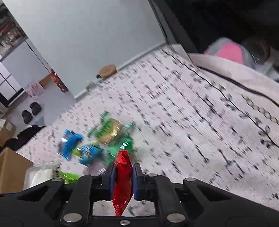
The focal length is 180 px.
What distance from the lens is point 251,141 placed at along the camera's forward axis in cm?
18.2

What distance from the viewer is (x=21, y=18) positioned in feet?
3.029

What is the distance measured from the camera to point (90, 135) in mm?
331

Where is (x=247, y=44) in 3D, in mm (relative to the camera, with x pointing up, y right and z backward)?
(149, 230, -301)

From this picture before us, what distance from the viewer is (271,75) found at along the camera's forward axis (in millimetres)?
258

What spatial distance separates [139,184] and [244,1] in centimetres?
29.0

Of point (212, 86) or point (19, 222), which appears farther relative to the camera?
point (212, 86)

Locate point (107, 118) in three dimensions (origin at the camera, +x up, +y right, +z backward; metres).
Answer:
(-0.009, -0.063, -0.341)

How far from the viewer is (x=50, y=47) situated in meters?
1.140

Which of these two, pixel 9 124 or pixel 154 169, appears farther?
pixel 9 124

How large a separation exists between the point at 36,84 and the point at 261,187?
256.4 cm

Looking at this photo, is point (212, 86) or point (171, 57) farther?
point (171, 57)

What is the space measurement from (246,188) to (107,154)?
20.8 centimetres

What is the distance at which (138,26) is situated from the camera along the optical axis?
1.307 meters

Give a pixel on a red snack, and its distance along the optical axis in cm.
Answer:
(122, 175), 12.6 cm

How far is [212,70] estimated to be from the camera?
0.966 ft

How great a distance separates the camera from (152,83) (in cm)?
36.2

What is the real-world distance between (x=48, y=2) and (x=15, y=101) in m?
2.348
